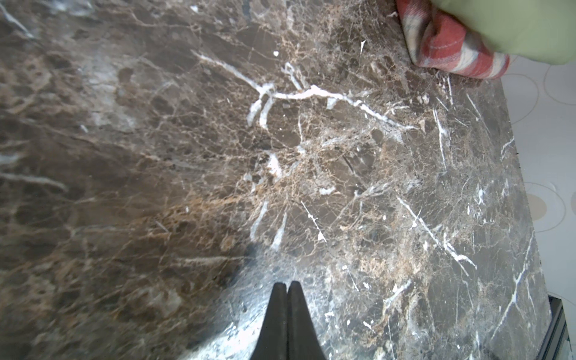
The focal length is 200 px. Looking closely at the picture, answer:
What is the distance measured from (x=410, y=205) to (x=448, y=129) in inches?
5.26

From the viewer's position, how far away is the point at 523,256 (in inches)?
13.49

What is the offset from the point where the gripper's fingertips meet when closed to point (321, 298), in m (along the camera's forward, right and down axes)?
(0.046, 0.025, 0.026)

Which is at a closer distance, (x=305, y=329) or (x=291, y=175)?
(x=305, y=329)

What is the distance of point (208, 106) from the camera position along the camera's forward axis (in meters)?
0.119

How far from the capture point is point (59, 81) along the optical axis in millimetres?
89

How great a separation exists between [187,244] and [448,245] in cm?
27.2

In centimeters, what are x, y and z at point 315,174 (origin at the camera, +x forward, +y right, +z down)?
(15.1, 2.2, -0.4)

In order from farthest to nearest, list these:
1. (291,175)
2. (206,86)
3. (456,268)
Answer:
(456,268), (291,175), (206,86)

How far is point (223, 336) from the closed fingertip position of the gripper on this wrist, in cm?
4.5

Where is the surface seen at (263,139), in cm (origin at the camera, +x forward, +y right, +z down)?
(13.3, -1.5, -2.5)

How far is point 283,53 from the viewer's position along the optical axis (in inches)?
5.86

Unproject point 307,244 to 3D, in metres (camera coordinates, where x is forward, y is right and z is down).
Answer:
(0.140, 0.015, 0.042)

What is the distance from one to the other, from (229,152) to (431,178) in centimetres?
22.7

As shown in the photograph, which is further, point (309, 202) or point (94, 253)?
point (309, 202)

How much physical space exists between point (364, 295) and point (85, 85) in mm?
211

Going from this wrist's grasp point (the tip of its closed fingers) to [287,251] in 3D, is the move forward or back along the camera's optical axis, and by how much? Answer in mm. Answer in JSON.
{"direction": "forward", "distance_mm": 39}

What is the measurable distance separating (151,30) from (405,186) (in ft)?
0.754

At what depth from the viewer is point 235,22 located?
0.133 meters

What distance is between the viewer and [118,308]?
90mm

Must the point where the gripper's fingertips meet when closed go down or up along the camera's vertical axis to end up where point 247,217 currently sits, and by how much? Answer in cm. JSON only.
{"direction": "up", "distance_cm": 2.9}

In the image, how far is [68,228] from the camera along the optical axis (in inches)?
3.35

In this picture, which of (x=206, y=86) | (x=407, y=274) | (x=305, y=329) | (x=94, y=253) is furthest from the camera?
(x=407, y=274)

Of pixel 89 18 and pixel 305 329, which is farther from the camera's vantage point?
pixel 89 18

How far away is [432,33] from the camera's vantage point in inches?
8.29

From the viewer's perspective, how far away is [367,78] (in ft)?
0.636

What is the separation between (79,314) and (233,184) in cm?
8.3
